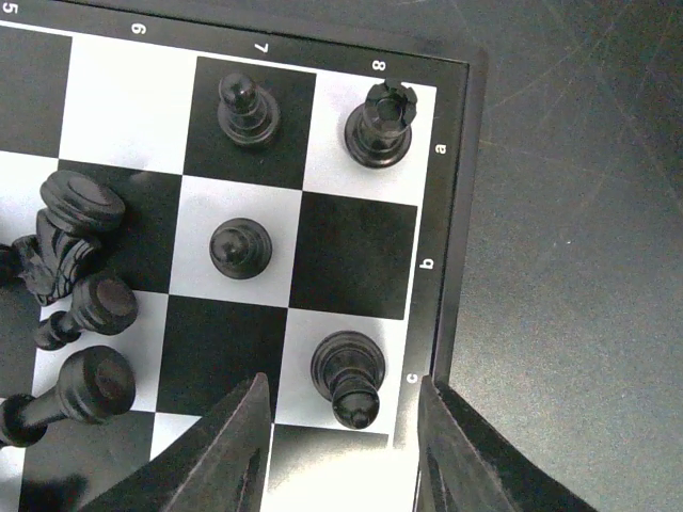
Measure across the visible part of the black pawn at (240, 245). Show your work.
Physical size ≈ 1.5 cm
Endpoints: (240, 219), (240, 278)
Apparent size = 278 - 219 = 59 px
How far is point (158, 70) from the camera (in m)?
0.108
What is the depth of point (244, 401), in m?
0.077
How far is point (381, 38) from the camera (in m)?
0.112
